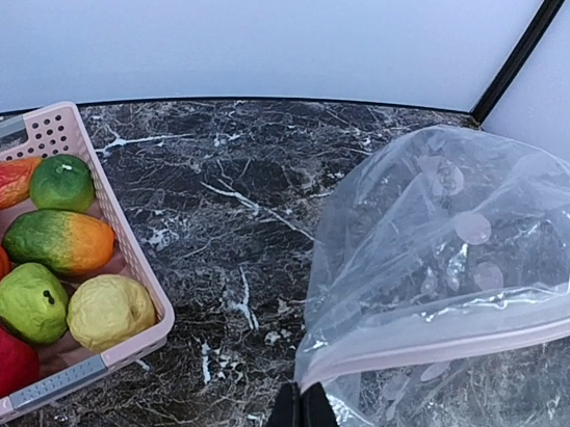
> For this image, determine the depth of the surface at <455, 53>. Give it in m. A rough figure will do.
About 0.63 m.
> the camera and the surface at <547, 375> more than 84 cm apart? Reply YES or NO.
NO
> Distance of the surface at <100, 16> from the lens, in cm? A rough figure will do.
That's 39 cm.
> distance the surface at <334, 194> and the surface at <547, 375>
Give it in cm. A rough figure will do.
Somewhere around 41 cm.
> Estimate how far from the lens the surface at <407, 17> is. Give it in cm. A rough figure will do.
Around 53 cm.
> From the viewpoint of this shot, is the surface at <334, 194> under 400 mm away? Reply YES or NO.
NO
